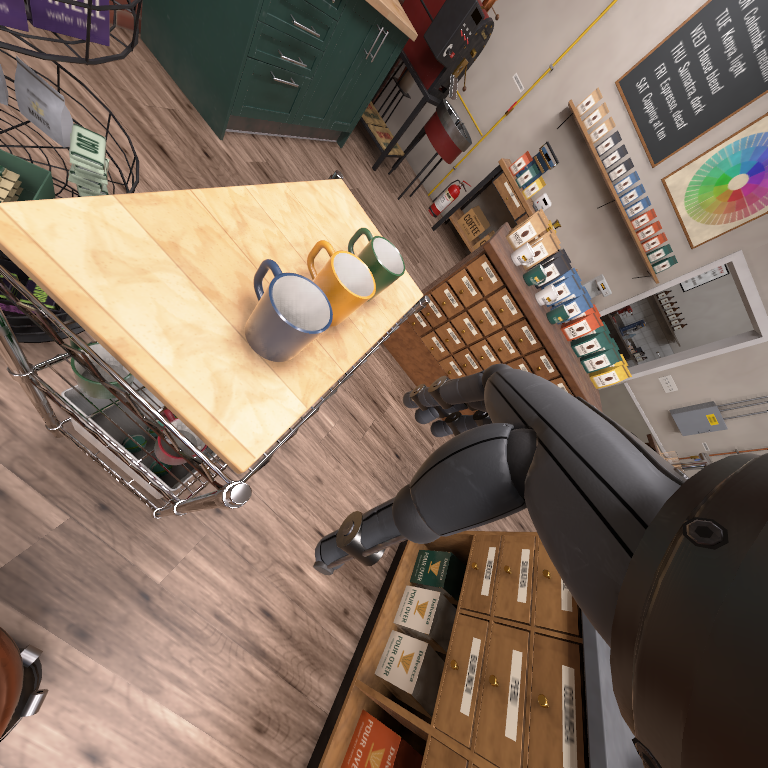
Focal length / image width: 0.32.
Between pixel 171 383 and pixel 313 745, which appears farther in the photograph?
pixel 313 745

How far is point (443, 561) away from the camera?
1.275 metres

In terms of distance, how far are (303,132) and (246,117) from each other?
0.577 m

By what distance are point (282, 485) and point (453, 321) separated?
1.242 metres

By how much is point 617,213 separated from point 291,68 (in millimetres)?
3337

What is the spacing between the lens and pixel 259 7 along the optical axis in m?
1.214

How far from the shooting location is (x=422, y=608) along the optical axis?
3.801 feet

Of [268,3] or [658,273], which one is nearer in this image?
[268,3]

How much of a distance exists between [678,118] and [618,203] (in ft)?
2.271

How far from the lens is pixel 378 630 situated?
114.1 centimetres

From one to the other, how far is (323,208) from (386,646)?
5.035 feet

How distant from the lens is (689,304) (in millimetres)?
5378

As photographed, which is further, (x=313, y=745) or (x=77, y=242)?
(x=313, y=745)

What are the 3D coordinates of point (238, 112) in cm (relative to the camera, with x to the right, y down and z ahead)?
(-81.1, -151.3, 155.9)

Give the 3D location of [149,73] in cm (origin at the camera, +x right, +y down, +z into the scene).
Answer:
(-122.8, -162.6, 146.5)

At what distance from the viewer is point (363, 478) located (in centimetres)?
148.4

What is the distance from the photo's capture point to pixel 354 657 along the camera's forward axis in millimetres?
1143

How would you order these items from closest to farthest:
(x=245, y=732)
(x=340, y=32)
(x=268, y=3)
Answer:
(x=245, y=732) < (x=268, y=3) < (x=340, y=32)

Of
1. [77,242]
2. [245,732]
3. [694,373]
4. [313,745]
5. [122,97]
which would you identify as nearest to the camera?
[77,242]

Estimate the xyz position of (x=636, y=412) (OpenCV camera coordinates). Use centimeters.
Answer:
(364.4, 41.1, 403.7)

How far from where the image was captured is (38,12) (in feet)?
1.126

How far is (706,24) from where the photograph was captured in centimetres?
218.3

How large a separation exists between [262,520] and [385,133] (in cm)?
360.7
